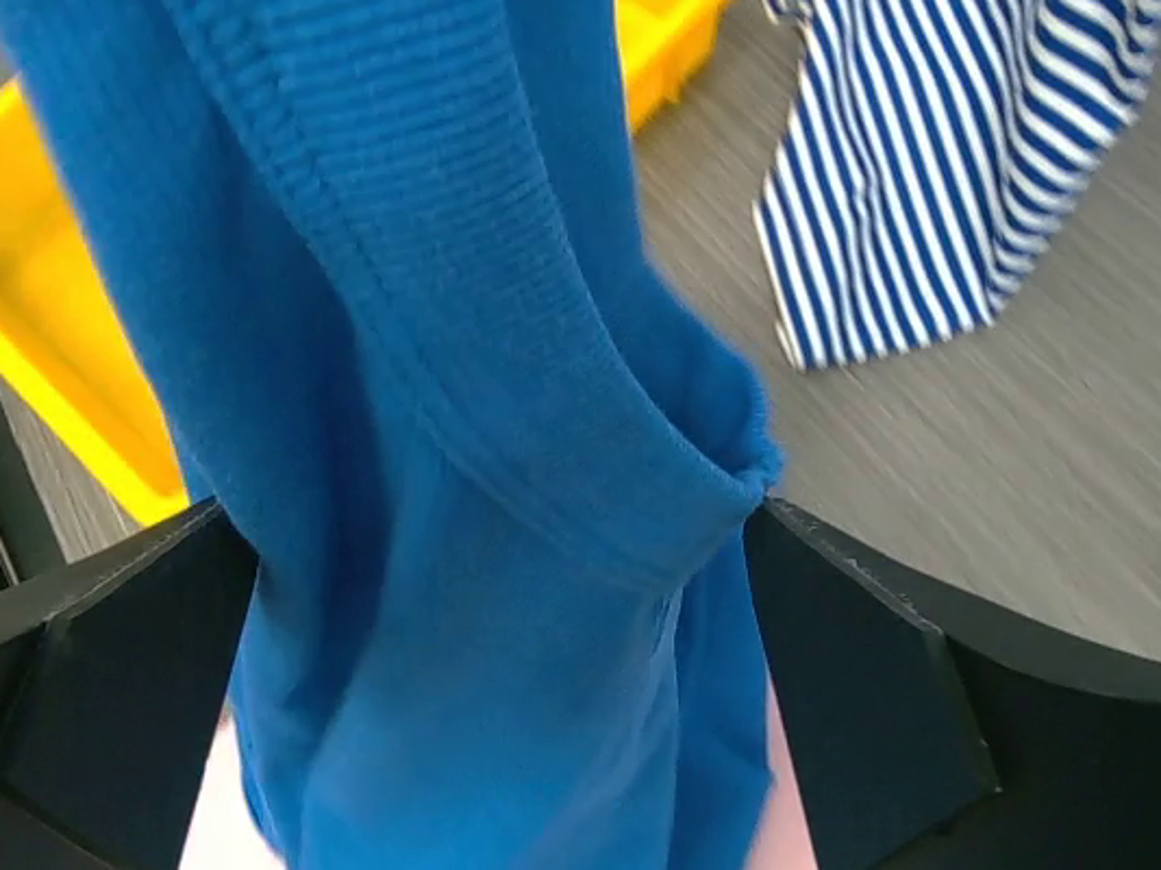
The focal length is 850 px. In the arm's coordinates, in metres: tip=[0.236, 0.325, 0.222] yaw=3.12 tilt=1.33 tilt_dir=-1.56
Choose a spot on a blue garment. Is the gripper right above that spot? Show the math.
Blue garment: pixel (331, 114)
Where the gripper would land: (496, 519)
Offset right in the image ≈ -0.002 m
Offset up in the image ≈ 0.007 m
Image right, in the arm's axes = (cos(yaw), sin(yaw)) = (cos(3.12), sin(3.12)) = (-1.000, 0.022)
Image up, in the arm's axes = (-sin(yaw), cos(yaw)) = (-0.022, -1.000)
Move = offset right × image right + offset up × image up = -0.002 × (-1.000, 0.022) + 0.007 × (-0.022, -1.000) = (0.002, -0.007) m
Target = tip + move = (0.236, 0.325) + (0.002, -0.007) = (0.238, 0.318) m
Distance to move = √(0.002² + (-0.007)²) = 0.007 m
Lined up (within 0.02 m)? 0.007 < 0.02, so yes
